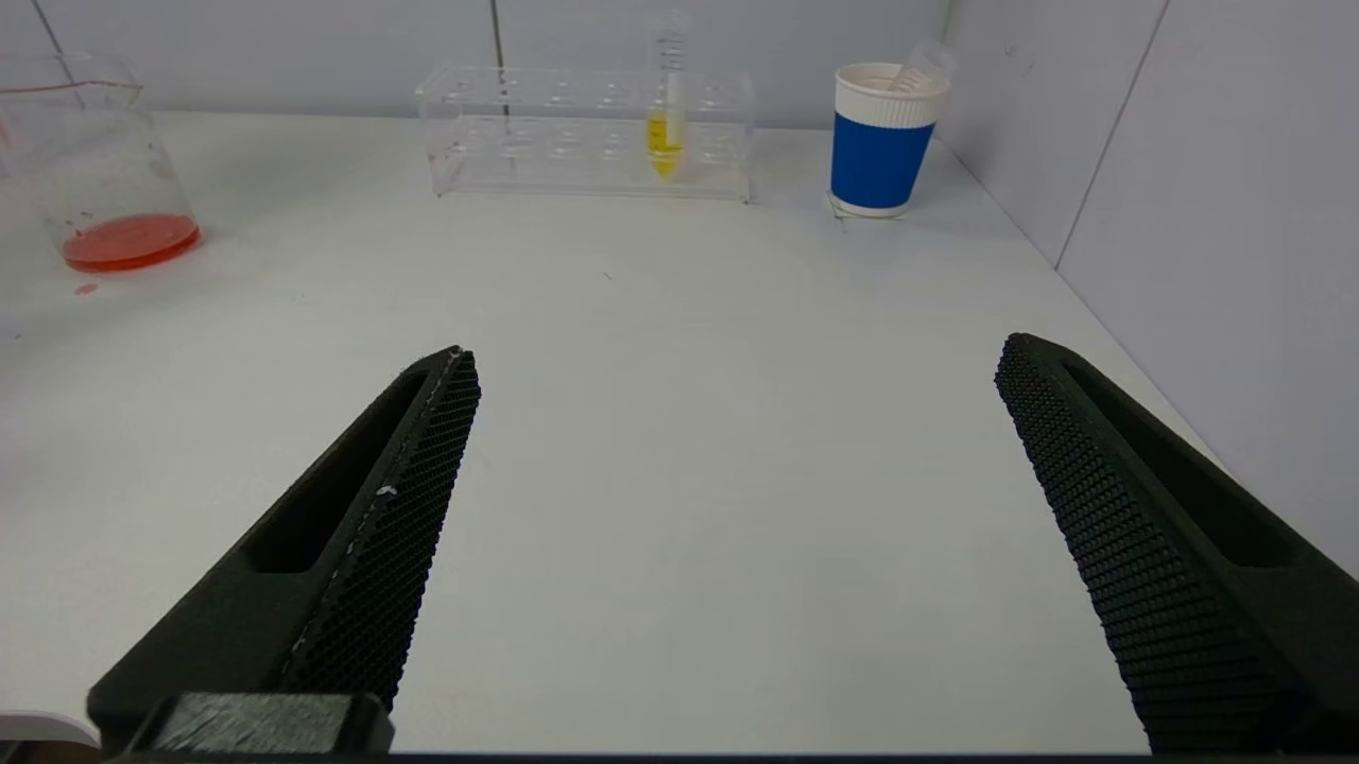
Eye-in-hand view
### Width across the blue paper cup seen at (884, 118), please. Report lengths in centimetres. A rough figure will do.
~6 cm

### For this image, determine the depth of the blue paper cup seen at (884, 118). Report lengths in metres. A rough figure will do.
~0.45 m

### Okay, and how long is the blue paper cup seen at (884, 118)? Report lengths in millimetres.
~111 mm

